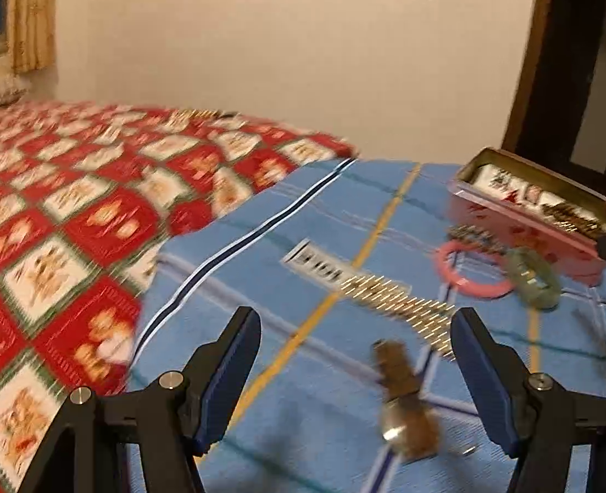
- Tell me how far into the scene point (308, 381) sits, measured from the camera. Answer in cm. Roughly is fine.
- Its depth is about 18 centimetres.
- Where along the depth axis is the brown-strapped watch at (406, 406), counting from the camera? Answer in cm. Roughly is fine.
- 16 centimetres.
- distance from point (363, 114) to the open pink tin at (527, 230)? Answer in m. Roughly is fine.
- Best guess: 1.23 metres.
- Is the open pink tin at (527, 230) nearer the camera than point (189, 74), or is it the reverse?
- The closer one is the open pink tin at (527, 230).
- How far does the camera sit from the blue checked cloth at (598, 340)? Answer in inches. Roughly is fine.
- It's about 8 inches away.
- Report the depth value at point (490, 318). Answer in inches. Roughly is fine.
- The camera is 9 inches from point (490, 318).
